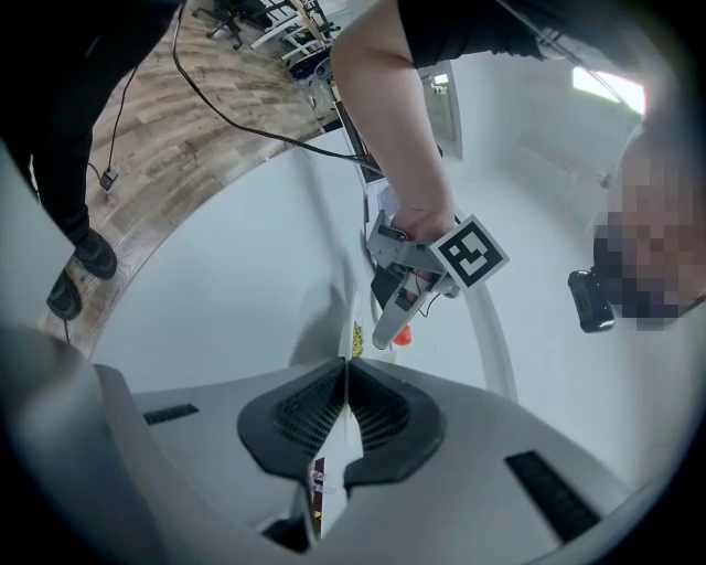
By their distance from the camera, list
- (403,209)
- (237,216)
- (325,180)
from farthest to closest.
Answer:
(325,180), (403,209), (237,216)

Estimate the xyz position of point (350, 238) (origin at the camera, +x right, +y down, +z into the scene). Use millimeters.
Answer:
(0, -82, 338)

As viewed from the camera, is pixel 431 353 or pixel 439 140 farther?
pixel 439 140

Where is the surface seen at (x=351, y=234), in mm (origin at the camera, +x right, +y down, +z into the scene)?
(2, -96, 354)

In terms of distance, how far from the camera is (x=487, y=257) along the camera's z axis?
13.9cm

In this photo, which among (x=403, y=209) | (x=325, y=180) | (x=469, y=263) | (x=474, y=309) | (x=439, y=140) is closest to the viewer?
(x=469, y=263)

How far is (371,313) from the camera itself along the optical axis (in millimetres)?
383

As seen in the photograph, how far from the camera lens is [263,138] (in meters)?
1.135

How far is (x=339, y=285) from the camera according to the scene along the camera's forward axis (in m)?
0.242

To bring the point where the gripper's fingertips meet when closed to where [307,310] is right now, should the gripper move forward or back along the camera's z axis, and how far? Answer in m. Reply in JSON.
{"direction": "forward", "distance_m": 0.047}

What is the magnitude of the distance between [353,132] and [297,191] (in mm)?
591

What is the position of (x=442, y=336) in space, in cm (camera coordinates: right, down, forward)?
(73.7, 45.7, 119.3)

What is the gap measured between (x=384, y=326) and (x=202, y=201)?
1.069m

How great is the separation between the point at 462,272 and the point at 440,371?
127.4 centimetres

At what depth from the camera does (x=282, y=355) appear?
0.365 ft

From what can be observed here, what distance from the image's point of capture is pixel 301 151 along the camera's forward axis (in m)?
0.197

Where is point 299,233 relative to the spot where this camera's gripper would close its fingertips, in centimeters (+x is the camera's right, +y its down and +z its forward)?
(-4.6, -10.0, 5.9)

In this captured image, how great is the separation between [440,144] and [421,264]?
4010 mm

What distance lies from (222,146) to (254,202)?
1298 millimetres

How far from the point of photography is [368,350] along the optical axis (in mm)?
333

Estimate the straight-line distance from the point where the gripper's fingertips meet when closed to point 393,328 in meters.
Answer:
0.104

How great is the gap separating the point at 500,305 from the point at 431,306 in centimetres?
55.6

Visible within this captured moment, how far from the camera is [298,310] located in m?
0.141

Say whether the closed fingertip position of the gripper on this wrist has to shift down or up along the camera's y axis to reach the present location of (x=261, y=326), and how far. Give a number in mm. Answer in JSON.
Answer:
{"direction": "up", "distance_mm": 22}

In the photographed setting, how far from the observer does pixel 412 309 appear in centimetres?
18.0

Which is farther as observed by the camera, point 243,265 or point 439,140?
point 439,140

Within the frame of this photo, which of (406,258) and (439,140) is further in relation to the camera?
(439,140)
